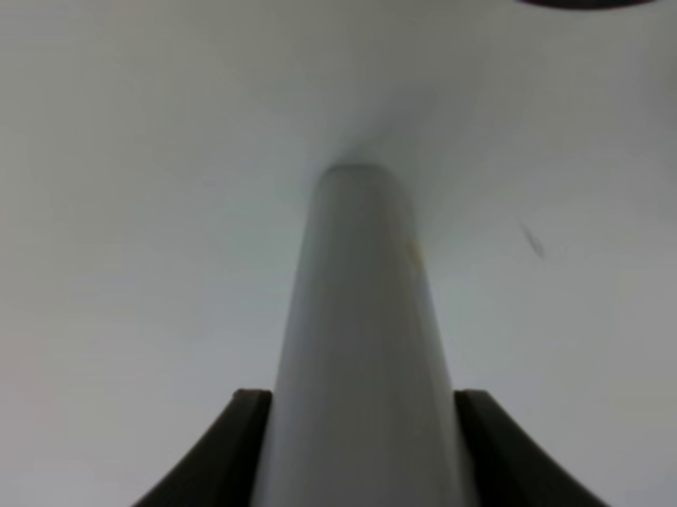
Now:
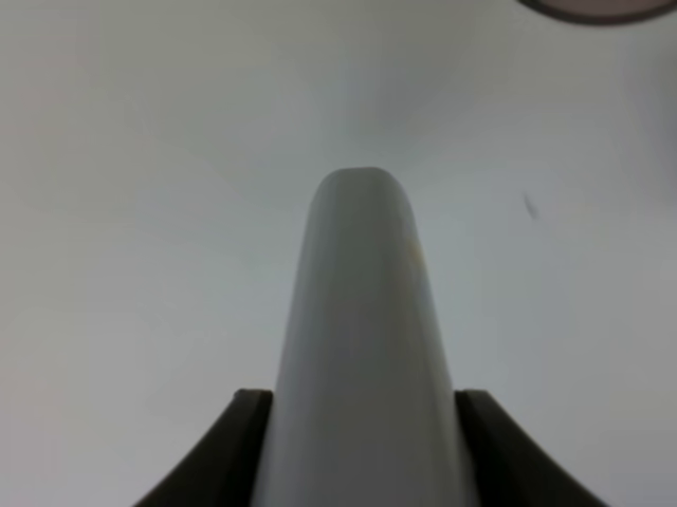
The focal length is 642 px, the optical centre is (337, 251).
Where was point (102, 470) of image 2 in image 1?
out of view
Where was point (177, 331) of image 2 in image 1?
[135, 412]
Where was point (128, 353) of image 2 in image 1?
[83, 439]
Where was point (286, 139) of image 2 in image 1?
[240, 185]
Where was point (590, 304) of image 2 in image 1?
[620, 360]
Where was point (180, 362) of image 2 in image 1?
[143, 447]
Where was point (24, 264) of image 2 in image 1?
out of view
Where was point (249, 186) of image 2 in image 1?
[202, 242]
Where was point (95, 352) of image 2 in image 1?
[46, 439]
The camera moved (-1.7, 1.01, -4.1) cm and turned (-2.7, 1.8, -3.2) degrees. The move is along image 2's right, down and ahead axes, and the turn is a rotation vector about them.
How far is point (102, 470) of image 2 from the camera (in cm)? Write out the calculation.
Match in image 1: out of view, so can't triangulate
Estimated depth ~ 34.1 cm
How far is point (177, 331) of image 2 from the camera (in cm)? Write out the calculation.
Match in image 1: (135, 412)
Lens distortion: small
Without the rotation = (135, 412) rotated by (2.7, -1.8, 3.2) degrees = (107, 370)
Parallax in x = 107 - 177 = -70 px
Pixels from centre = 107 - 337 = -230 px
Depth = (focal length * move right - pixels from centre * move ahead) / parallax = (642 * (-1.7) - (-230) * (-4.1)) / (-70) = (-1091.4 - 943) / (-70) = -2034.4 / (-70) = 29.1 cm
